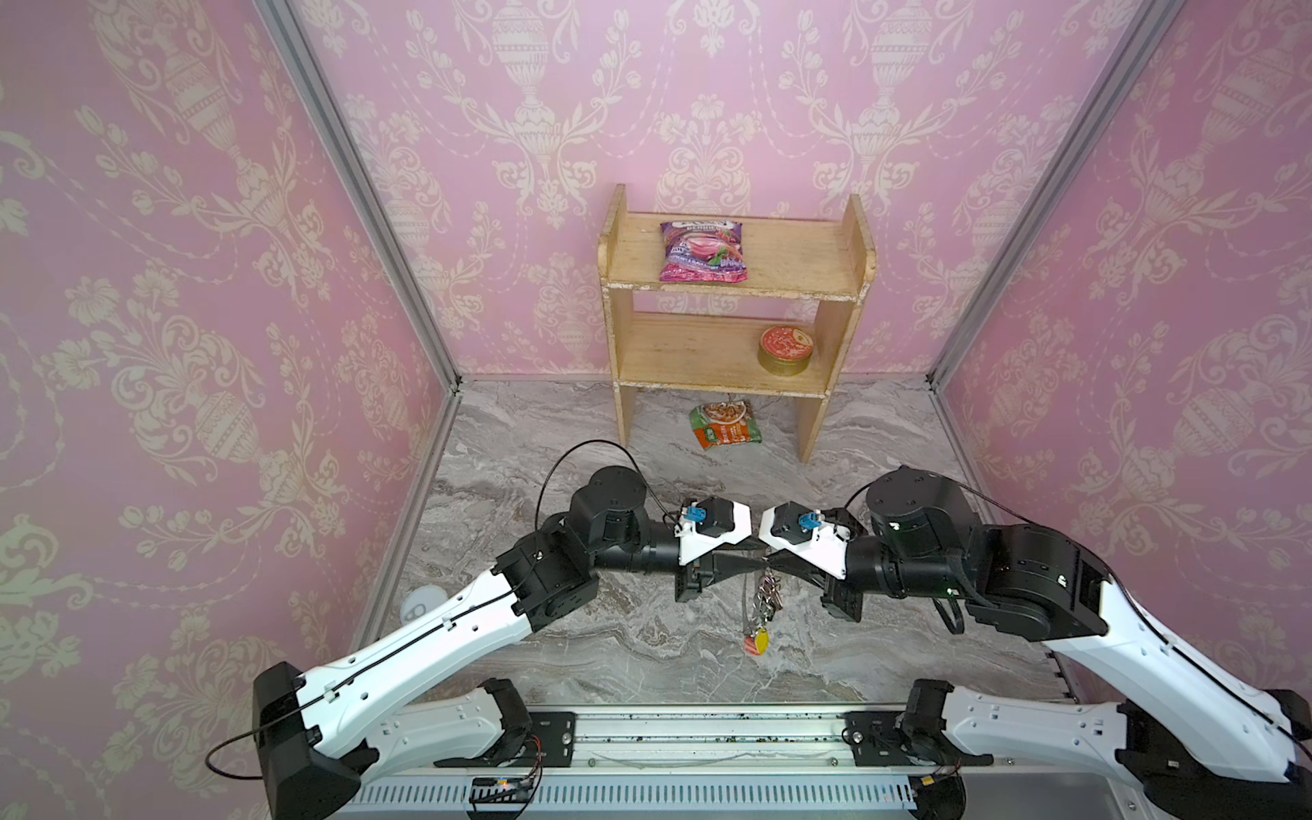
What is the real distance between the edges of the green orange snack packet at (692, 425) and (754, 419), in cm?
13.7
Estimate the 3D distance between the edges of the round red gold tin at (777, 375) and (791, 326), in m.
0.101
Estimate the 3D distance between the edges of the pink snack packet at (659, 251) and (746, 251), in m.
0.137
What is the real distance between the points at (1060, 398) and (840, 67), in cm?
66.8
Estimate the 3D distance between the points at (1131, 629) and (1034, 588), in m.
0.083
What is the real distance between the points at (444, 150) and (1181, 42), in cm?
109.8
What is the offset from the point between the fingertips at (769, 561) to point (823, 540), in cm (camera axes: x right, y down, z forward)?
2.8, -5.0, -11.4
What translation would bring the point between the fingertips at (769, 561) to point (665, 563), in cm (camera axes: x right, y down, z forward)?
-11.9, -1.2, -5.3
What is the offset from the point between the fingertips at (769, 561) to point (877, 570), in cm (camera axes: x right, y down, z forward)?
7.8, -2.2, -11.5
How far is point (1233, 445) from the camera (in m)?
0.622
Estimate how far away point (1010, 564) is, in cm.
40.3
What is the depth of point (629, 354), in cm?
98.9
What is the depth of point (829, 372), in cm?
87.7
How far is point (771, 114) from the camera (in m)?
0.827
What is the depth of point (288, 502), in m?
0.745
